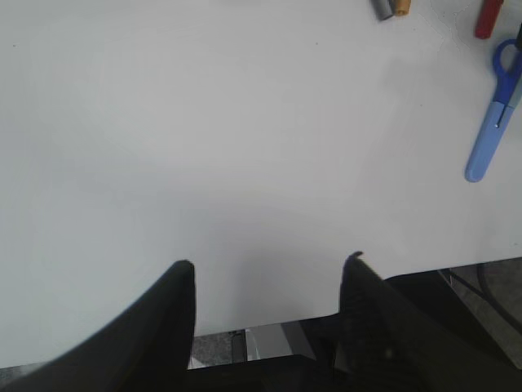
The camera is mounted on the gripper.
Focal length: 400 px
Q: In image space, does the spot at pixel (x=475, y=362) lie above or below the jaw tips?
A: below
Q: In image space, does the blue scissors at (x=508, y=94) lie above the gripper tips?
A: yes
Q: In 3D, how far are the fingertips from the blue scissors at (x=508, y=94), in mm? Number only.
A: 319
